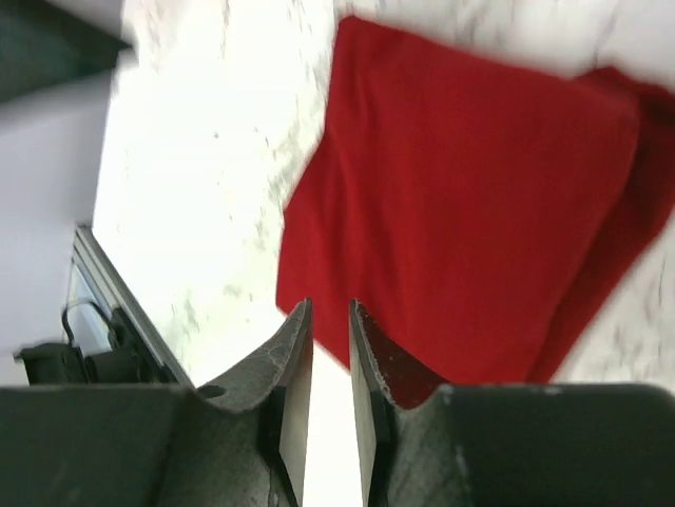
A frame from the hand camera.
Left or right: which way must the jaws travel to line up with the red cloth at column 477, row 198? Right.
